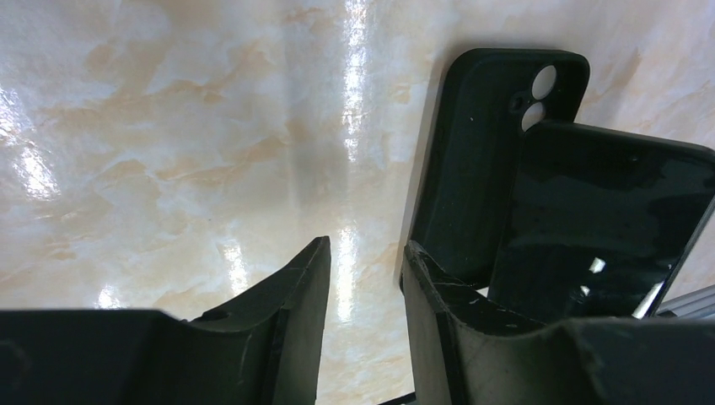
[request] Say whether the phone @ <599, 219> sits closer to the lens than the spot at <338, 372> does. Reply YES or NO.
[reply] YES
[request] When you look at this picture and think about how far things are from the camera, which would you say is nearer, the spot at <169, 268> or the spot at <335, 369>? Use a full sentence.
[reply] Between the spot at <169, 268> and the spot at <335, 369>, the lens is nearest to the spot at <169, 268>.
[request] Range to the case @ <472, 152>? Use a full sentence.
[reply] In this image, the depth of the case @ <472, 152> is roughly 18.1 cm.
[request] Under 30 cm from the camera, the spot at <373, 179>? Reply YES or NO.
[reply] YES
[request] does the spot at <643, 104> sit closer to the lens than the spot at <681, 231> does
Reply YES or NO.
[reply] NO
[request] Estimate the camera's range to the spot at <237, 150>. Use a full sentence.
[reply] The distance between the lens and the spot at <237, 150> is 14.3 cm.
